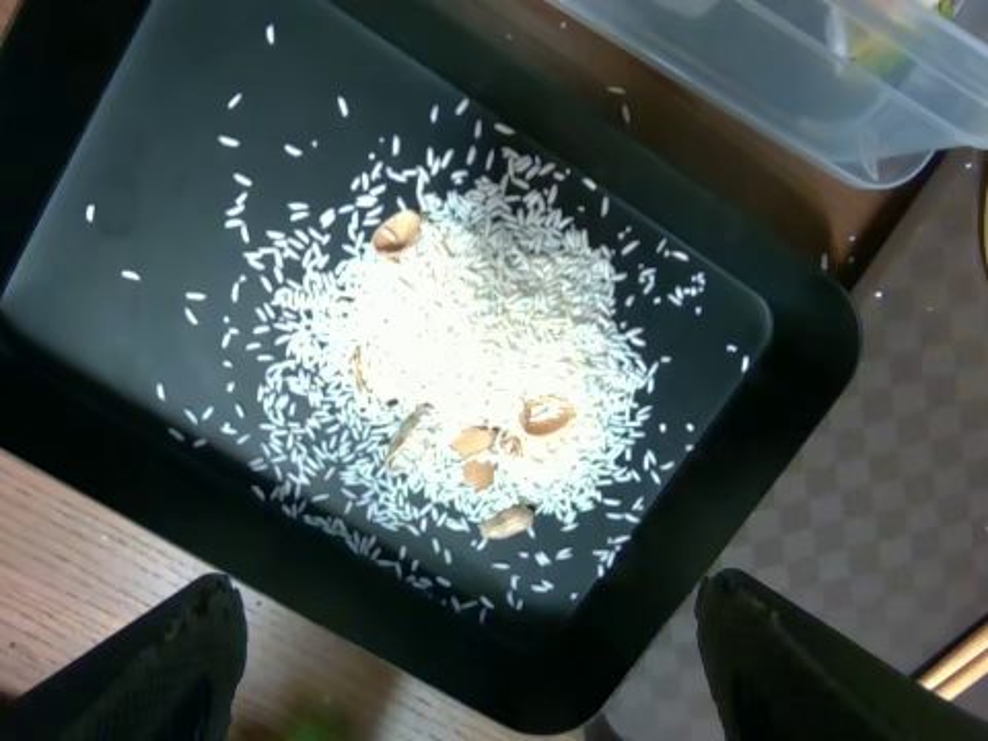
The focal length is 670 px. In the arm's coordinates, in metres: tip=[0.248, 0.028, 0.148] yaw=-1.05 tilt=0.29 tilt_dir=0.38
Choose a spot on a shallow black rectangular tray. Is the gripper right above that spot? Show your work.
Shallow black rectangular tray: at (11, 369)
Spot straight below the gripper: (446, 392)
Error right in the image: about -0.159 m
Error up in the image: about 0.007 m
Image right, in the arm's axes = (cos(yaw), sin(yaw)) = (cos(-1.05), sin(-1.05)) = (0.498, -0.867)
Image up, in the arm's axes = (-sin(yaw), cos(yaw)) = (0.867, 0.498)
Move = error right * image right + error up * image up = -0.159 * (0.498, -0.867) + 0.007 * (0.867, 0.498) = (-0.073, 0.141) m
New position = tip + move = (0.248, 0.028) + (-0.073, 0.141) = (0.175, 0.169) m
Length of the move = sqrt((-0.073)^2 + 0.141^2) = 0.159 m
Lined up (within 0.02 m)? 0.159 >= 0.02, so no
